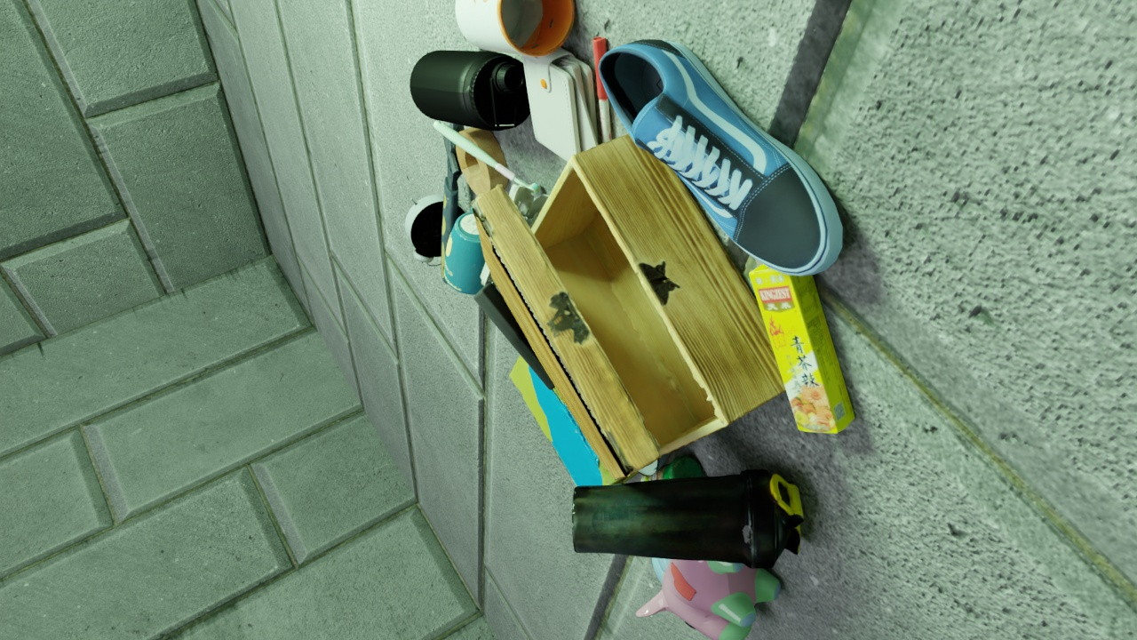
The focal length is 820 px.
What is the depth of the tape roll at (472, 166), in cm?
109.7
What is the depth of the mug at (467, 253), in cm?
119.3
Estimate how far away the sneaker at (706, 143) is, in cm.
62.3
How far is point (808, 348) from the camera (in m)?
0.66
